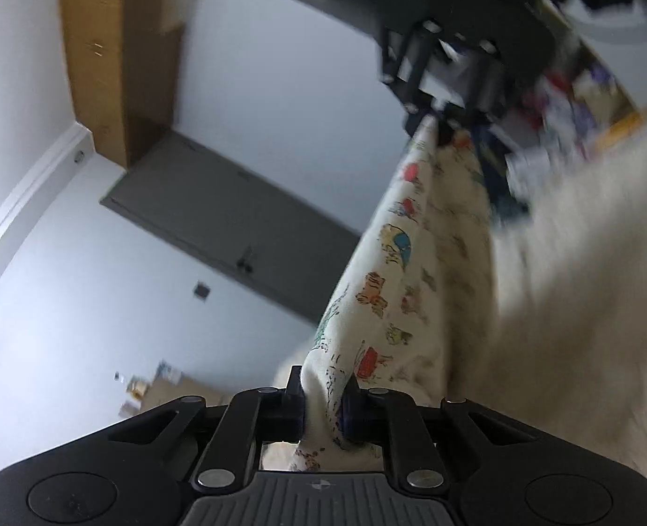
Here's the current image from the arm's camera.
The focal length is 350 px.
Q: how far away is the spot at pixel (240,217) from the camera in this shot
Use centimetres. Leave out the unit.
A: 248.0
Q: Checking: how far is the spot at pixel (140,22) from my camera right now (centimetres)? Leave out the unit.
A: 134.7
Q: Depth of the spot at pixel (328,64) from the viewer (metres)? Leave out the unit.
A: 1.753
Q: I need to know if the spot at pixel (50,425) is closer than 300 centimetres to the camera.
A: Yes
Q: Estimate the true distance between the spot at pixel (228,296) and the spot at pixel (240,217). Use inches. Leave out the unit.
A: 23.4
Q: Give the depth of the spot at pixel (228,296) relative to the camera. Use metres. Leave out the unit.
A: 2.237
